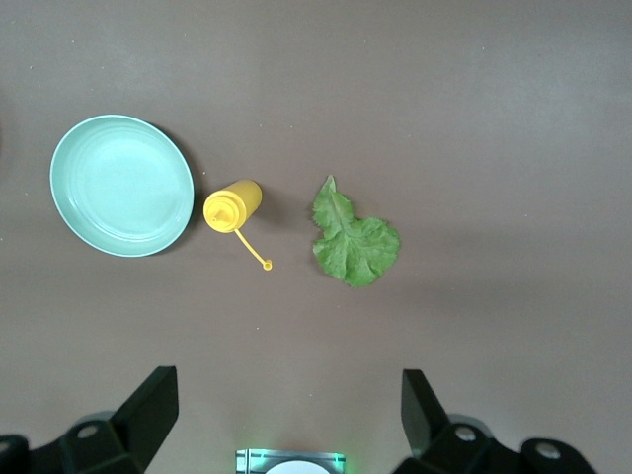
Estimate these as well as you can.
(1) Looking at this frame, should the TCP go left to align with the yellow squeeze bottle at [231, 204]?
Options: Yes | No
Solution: Yes
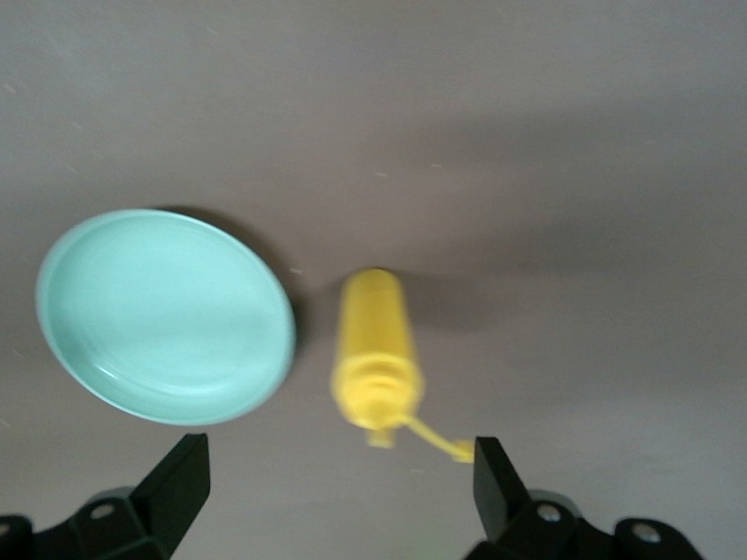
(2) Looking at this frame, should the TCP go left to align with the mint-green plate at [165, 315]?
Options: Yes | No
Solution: Yes
